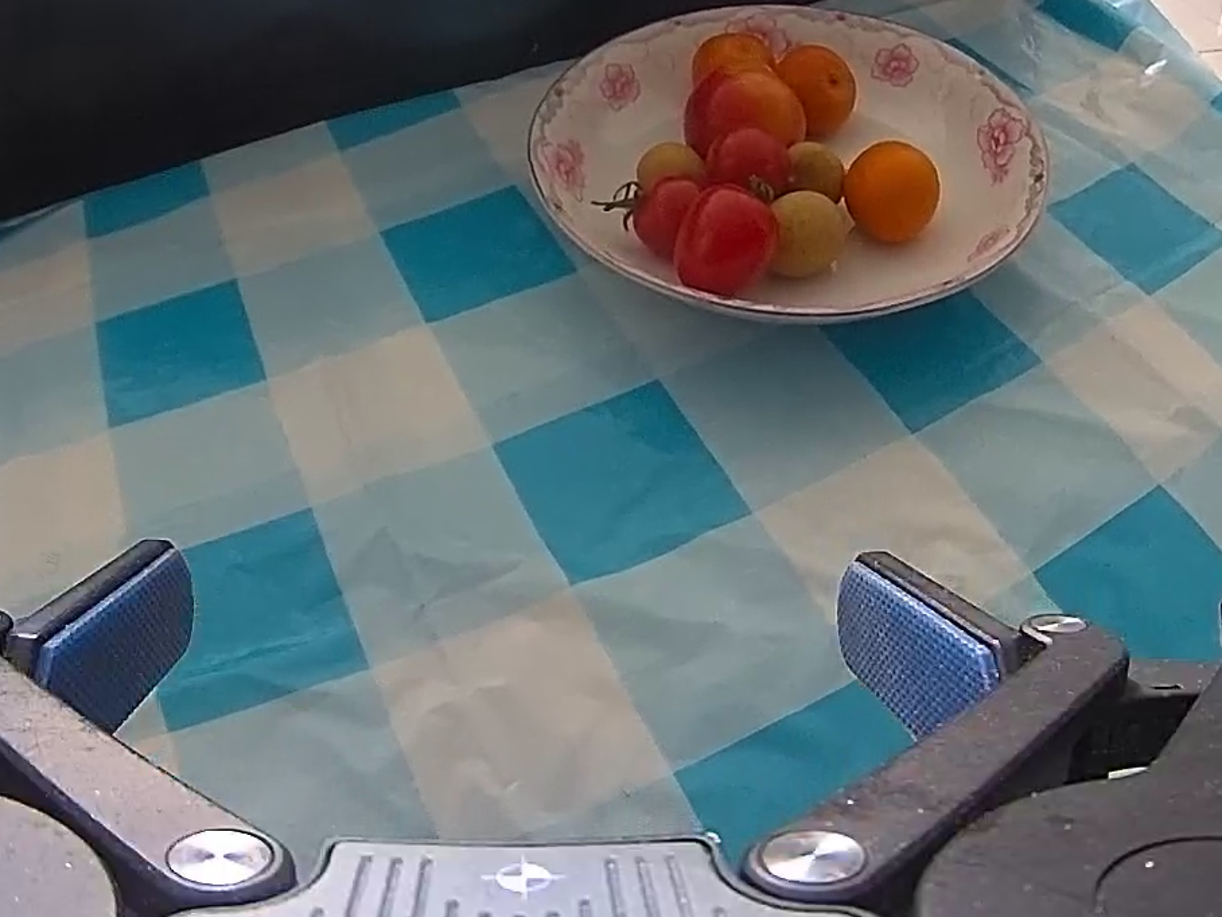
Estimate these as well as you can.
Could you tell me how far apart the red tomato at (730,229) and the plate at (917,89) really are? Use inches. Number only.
5.4
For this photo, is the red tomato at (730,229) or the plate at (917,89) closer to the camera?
red tomato
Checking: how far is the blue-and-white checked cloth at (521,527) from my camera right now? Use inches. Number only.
10.5
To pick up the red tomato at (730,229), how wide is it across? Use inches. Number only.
1.1
